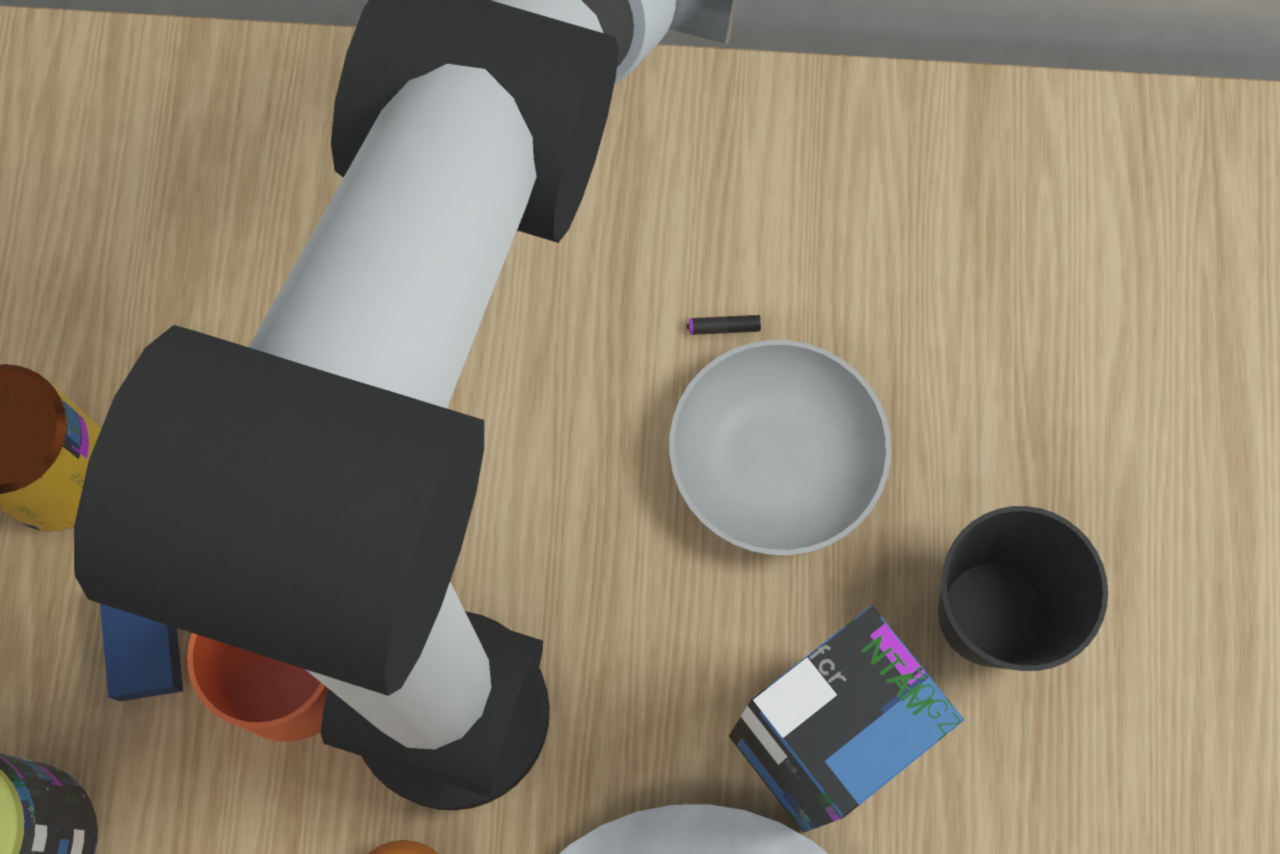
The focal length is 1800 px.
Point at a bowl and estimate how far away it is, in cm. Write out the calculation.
Position in the image: (780, 447)
Opposite edges: (670, 447), (890, 447)
Size in pixels = 890 - 670 = 220 px
Physical size: about 13.0 cm
Distance = focal length * physical size / size in pixels = 1800 * 13.0 / 220 = 106.4 cm
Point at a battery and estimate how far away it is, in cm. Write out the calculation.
Position in the image: (724, 324)
Opposite edges: (687, 326), (760, 323)
Size in pixels = sqrt((760 - 687)^2 + (326 - 323)^2) = 73 px
Physical size: about 4.5 cm
Distance = focal length * physical size / size in pixels = 1800 * 4.5 / 73 = 111.0 cm
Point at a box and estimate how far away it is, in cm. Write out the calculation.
Position in the image: (843, 722)
Opposite edges: (795, 665), (888, 781)
Size in pixels = sqrt((888 - 795)^2 + (781 - 665)^2) = 149 px
Physical size: about 7.0 cm
Distance = focal length * physical size / size in pixels = 1800 * 7.0 / 149 = 84.6 cm
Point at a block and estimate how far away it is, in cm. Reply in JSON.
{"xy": [139, 656], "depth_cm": 103.9}
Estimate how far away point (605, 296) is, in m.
1.122
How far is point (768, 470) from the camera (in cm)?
109.0
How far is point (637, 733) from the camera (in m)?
1.054
